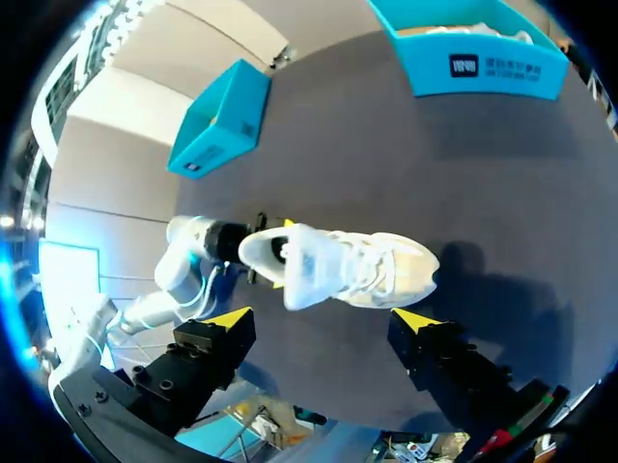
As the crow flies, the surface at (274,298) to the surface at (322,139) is 343 mm.
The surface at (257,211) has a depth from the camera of 452 mm.
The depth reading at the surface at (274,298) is 400 mm.
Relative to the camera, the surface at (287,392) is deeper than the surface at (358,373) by 66 mm.
